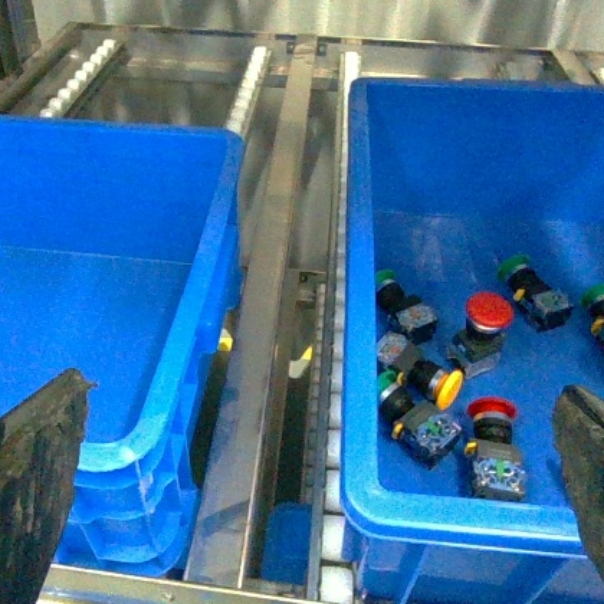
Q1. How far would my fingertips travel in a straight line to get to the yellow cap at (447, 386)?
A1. around 41.7 cm

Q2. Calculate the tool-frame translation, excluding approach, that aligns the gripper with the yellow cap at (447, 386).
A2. 14.7 cm to the right; 25.9 cm down

